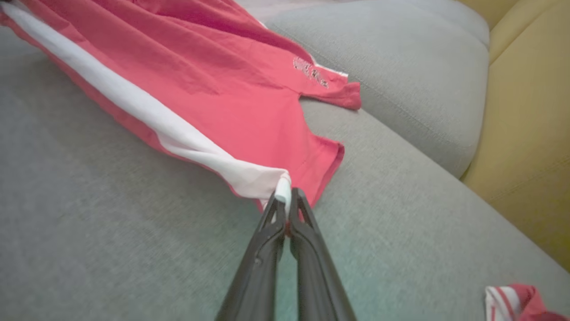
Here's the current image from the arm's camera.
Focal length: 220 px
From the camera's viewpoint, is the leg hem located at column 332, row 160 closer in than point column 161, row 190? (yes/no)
no
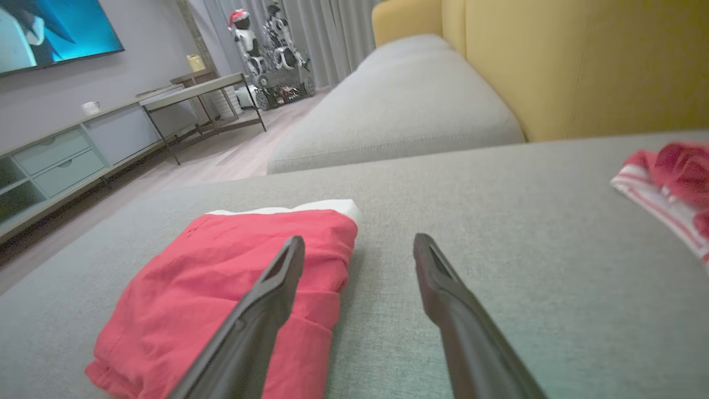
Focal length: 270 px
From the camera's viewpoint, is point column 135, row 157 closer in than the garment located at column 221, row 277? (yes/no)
no
